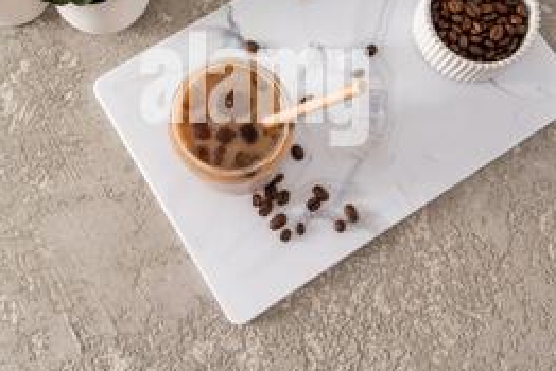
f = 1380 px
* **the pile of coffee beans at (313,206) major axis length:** 7 cm
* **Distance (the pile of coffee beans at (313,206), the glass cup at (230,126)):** 8 cm
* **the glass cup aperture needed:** 8 cm
